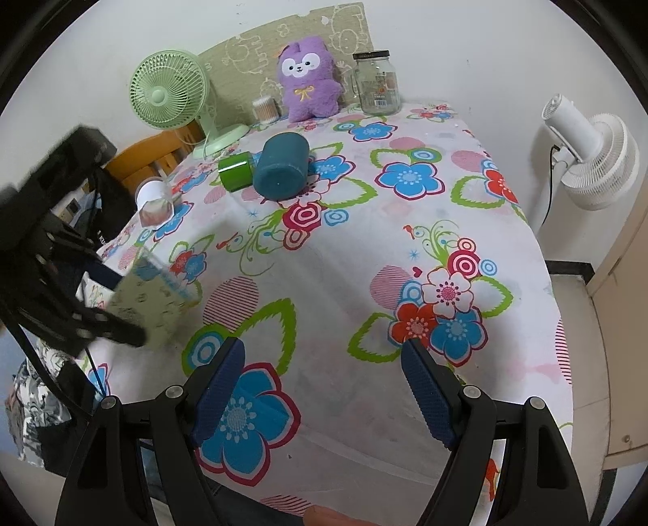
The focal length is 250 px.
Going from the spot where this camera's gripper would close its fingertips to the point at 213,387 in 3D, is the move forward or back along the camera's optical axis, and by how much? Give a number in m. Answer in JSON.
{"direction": "back", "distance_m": 0.051}

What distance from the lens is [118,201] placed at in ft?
2.552

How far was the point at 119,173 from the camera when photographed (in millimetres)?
757

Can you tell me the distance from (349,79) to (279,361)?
63.0 centimetres

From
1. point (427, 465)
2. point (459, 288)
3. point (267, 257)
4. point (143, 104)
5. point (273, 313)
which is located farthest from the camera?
point (143, 104)

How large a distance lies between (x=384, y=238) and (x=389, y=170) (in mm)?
120

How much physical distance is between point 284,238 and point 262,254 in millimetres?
28

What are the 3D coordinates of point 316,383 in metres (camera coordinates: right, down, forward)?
(-0.004, 0.070, 0.152)

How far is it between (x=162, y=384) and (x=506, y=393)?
10.54 inches

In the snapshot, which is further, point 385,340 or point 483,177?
point 483,177

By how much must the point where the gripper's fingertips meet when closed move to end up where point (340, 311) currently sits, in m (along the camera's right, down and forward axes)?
(0.012, -0.010, 0.052)

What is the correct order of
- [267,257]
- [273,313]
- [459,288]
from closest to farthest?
[459,288] < [273,313] < [267,257]

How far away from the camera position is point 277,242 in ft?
0.802

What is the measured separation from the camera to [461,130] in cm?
32.6

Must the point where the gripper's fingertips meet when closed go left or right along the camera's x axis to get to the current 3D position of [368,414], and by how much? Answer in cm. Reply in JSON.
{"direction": "right", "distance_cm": 2.7}

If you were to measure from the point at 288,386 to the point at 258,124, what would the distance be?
2.236ft

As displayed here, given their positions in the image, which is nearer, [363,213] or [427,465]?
[427,465]

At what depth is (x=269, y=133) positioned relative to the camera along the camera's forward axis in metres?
0.496

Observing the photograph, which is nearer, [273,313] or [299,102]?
[273,313]

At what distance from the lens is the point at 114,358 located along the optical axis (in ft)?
0.681

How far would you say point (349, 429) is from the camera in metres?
0.129

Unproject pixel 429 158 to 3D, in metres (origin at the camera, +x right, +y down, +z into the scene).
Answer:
(0.141, -0.155, 0.281)

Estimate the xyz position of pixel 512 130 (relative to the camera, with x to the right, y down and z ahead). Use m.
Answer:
(0.519, -0.396, 0.440)

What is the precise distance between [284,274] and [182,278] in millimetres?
134

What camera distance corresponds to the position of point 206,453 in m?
0.132

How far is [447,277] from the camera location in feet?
0.572

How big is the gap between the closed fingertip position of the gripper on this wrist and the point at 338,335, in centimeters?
4.2
